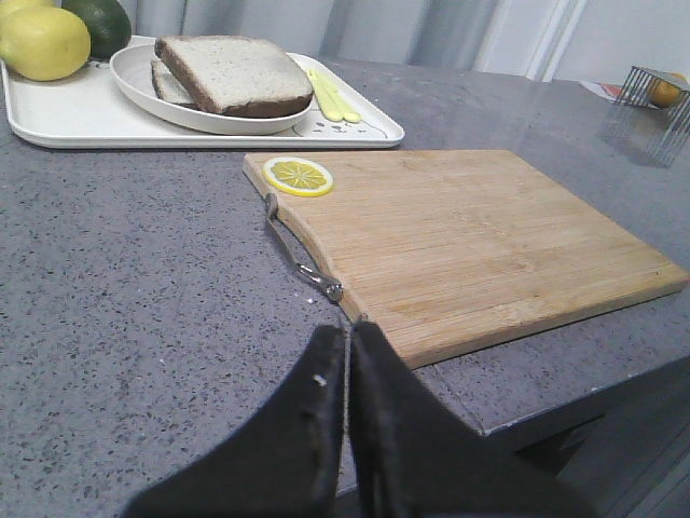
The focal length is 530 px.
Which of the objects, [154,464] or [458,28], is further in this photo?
[458,28]

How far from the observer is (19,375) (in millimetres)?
246

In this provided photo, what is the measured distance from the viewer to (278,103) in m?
0.506

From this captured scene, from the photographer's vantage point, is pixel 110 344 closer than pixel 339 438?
No

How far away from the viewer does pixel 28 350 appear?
258mm

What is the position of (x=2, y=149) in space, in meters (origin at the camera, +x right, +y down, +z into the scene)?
(-0.254, -0.063, 0.394)

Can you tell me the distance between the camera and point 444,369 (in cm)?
31.6

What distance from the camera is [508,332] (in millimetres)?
341

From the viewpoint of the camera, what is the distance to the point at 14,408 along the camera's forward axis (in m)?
0.233

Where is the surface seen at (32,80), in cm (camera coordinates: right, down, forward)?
(-28.5, -14.1, 48.6)

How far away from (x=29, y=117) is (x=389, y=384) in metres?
0.454

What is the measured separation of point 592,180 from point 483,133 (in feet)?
0.477

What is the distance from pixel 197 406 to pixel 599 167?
616 millimetres

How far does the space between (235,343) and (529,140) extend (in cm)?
55.6

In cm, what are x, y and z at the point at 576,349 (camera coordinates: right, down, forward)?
(15.7, 7.8, 36.3)

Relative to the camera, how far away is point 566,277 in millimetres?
406

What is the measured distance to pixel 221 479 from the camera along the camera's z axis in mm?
62

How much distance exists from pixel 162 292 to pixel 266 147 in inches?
8.65

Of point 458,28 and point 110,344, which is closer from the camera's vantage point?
point 110,344

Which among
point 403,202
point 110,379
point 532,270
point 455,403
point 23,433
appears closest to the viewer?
point 23,433

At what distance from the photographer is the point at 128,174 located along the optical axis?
1.340 ft

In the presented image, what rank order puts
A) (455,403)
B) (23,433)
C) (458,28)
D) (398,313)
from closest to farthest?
(23,433) < (455,403) < (398,313) < (458,28)

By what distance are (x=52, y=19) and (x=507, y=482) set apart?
0.546 m
